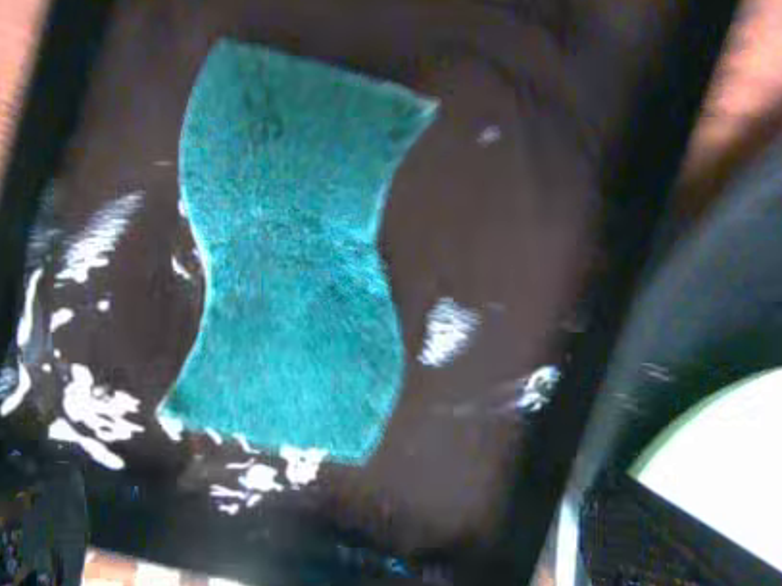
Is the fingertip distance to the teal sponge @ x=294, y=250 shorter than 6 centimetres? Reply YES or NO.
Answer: NO
